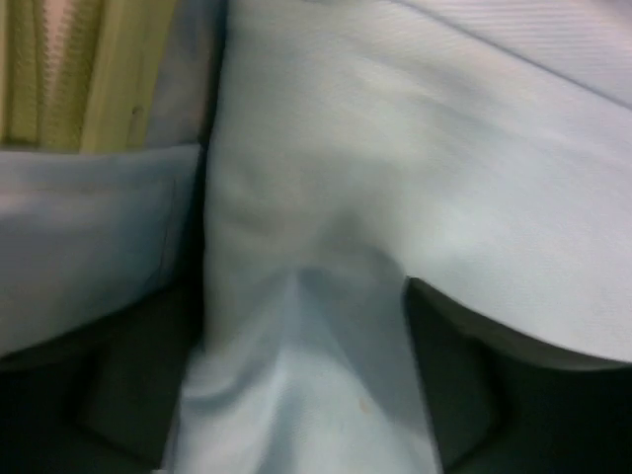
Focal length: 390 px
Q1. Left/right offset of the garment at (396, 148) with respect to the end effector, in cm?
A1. right 3.0

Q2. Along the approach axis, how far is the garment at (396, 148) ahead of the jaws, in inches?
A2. 0.6

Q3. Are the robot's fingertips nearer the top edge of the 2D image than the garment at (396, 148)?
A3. no

